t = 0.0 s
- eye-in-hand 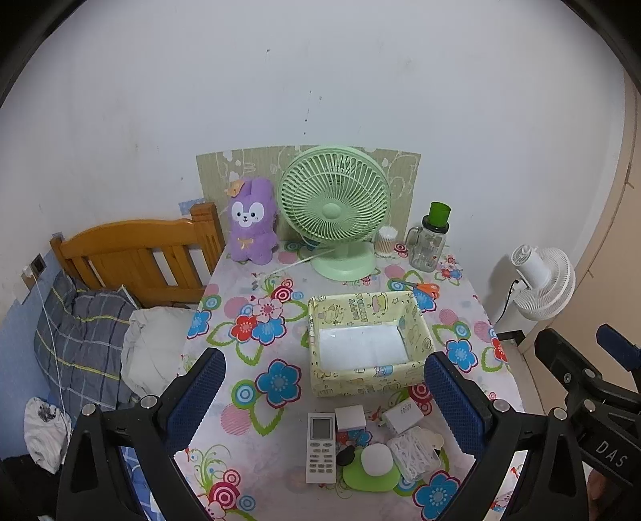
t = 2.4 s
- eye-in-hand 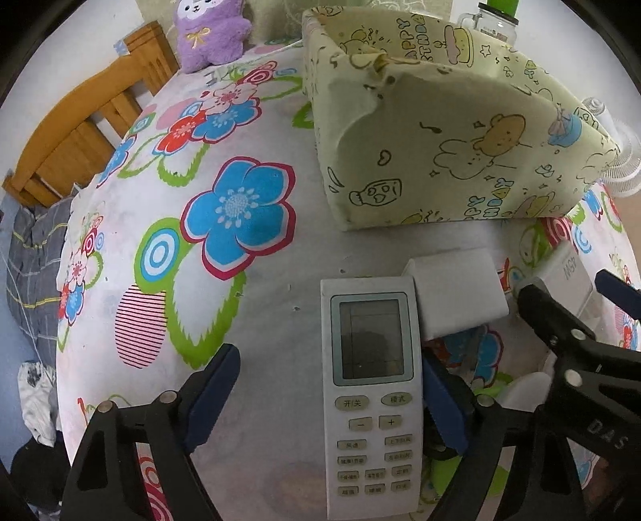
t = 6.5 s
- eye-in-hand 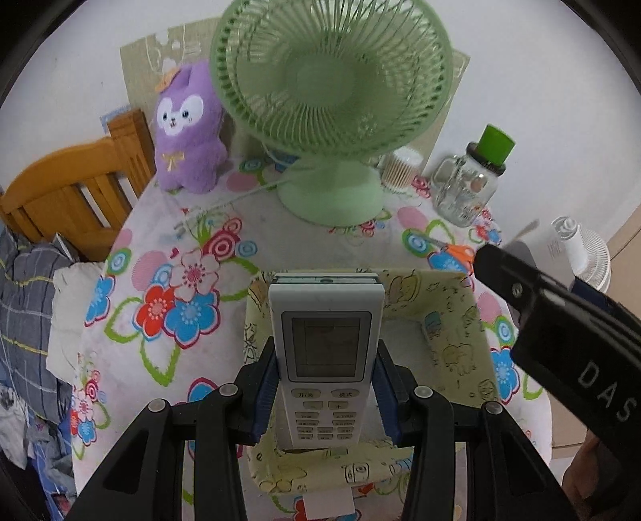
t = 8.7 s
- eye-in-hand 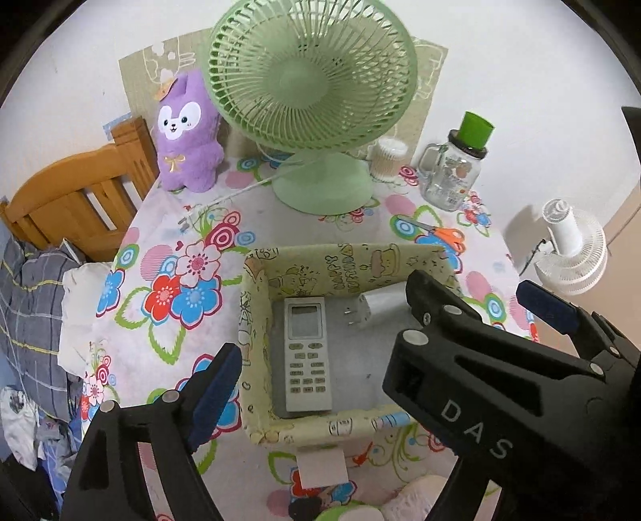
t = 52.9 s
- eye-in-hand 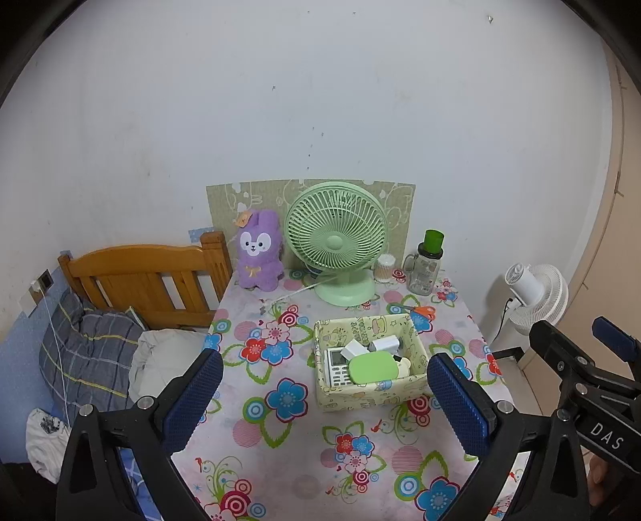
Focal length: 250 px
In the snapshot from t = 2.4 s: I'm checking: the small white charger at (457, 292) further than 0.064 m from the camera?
Yes.
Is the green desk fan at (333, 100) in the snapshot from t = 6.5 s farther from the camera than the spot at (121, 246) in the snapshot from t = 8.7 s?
No.
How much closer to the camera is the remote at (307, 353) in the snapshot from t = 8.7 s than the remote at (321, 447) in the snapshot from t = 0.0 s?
0.075 m.
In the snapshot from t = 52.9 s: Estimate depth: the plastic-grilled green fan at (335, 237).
0.481 m.
